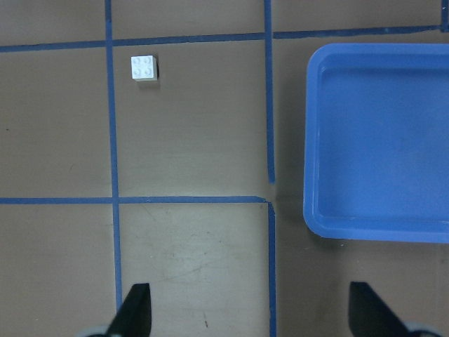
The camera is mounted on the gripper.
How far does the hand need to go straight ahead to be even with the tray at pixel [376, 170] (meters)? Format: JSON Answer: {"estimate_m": 0.309}
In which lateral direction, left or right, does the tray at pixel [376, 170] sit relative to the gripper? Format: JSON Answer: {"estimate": "right"}
